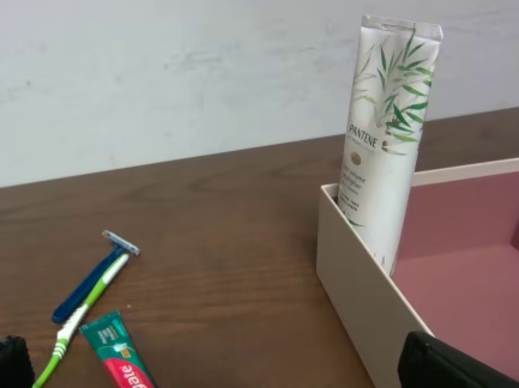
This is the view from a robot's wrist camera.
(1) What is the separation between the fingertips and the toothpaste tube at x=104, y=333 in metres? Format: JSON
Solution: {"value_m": 0.240}
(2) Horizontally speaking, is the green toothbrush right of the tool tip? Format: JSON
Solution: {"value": false}
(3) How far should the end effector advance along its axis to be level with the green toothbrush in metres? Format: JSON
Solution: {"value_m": 0.176}
